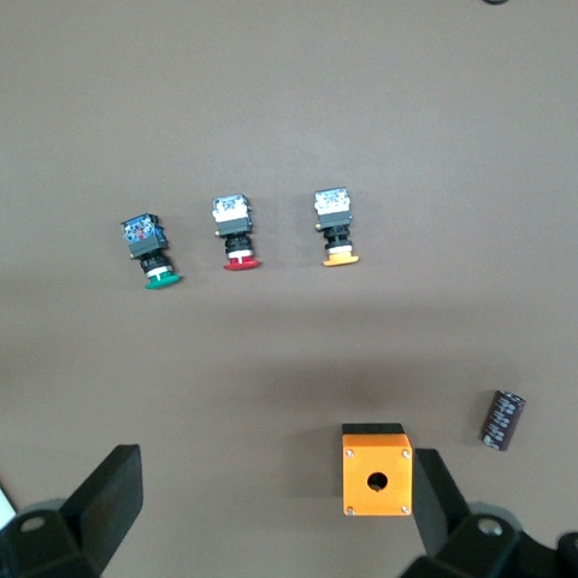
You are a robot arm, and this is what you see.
What's the left-right and up-down distance between where the gripper is pointing and the green-capped button @ column 154, row 252 in cm? Count right and up as positive.

[-15.8, +6.1]

would 80 centimetres of forward travel leave the gripper short of the green-capped button @ column 154, row 252

nope

